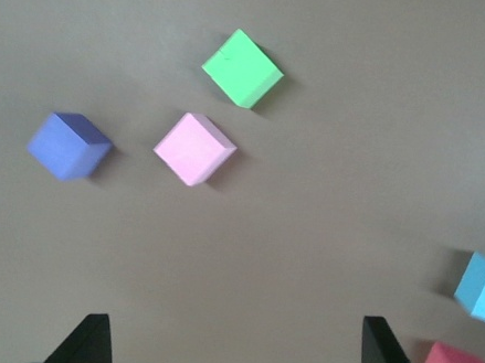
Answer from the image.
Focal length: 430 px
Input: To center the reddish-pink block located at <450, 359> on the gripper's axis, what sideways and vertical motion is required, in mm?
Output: right 228 millimeters; down 177 millimeters
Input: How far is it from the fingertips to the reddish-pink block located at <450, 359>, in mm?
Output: ~430 millimeters
